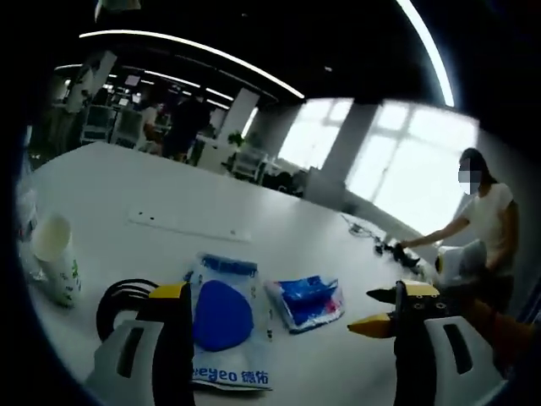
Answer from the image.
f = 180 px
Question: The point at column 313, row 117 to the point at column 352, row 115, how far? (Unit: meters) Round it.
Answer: The Euclidean distance from the point at column 313, row 117 to the point at column 352, row 115 measures 1.13 m.

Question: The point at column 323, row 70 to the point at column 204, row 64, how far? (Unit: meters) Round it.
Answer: The Euclidean distance from the point at column 323, row 70 to the point at column 204, row 64 measures 3.22 m.

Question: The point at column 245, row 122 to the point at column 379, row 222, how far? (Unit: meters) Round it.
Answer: The Euclidean distance from the point at column 245, row 122 to the point at column 379, row 222 measures 4.76 m.

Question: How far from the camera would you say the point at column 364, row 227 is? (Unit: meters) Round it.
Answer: In this image, the depth of the point at column 364, row 227 is roughly 1.24 m.

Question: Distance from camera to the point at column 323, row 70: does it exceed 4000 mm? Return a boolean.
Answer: false

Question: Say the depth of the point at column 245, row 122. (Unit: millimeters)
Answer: Relative to the camera, the point at column 245, row 122 sits at a depth of 5007 mm.

